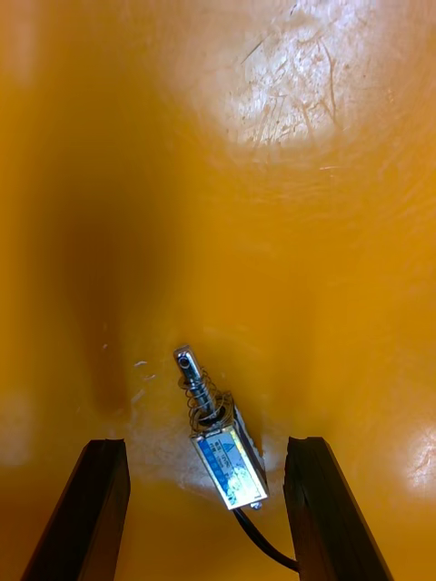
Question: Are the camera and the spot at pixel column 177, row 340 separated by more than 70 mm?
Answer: Yes.

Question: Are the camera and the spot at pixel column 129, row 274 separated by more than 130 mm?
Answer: No.

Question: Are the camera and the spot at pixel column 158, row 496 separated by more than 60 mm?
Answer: Yes.

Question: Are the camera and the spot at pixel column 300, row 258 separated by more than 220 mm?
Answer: No.

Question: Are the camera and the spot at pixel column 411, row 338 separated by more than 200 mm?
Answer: No.

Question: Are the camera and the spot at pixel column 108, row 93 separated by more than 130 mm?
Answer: No.

